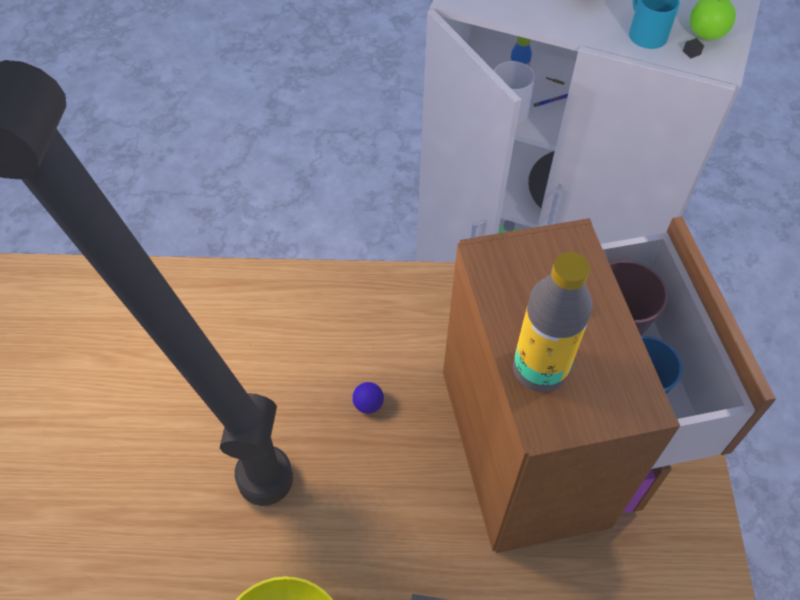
**How wide does the ball at [368, 397] measure, in inches? Format: JSON**
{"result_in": 1.6}

**check: width of the bottle at [554, 324] < 1 in? Format: JSON**
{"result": false}

**So which is further, the bottle at [554, 324] or the ball at [368, 397]? Format: JSON**
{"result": "ball"}

**need distance the ball at [368, 397] to the bottle at [554, 324]
In inches, please. Format: JSON**
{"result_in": 17.1}

